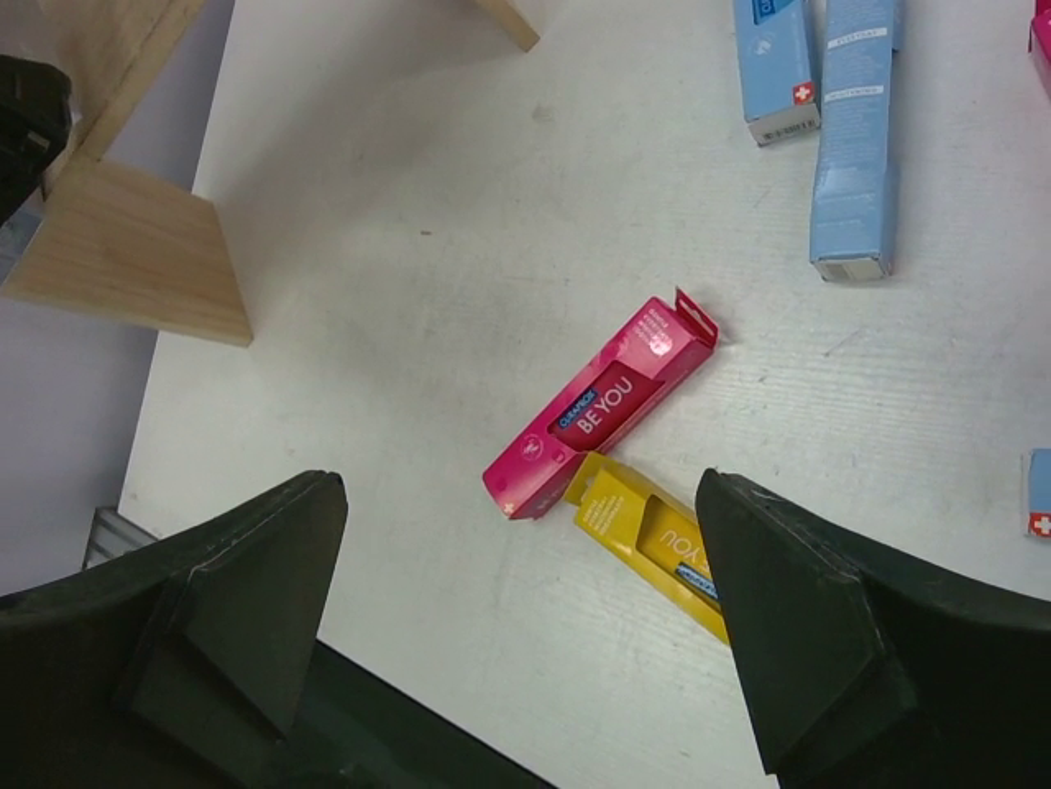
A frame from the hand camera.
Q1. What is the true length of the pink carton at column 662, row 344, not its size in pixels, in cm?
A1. 16.9 centimeters.

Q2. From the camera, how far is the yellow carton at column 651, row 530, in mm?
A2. Its depth is about 362 millimeters.

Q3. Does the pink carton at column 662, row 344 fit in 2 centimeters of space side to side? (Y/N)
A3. N

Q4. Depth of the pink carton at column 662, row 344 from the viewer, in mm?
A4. That's 365 millimeters.

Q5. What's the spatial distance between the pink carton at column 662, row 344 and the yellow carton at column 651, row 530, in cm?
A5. 10.4 centimeters or so.

